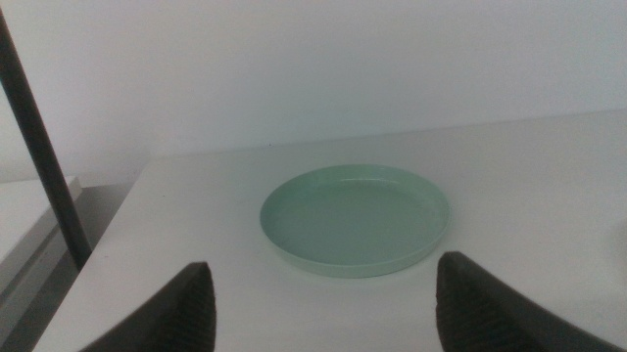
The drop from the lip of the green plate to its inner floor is 0.6 inches.
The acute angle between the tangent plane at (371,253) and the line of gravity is 90°.
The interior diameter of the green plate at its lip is 7.5 inches.
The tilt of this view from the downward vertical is 64°.
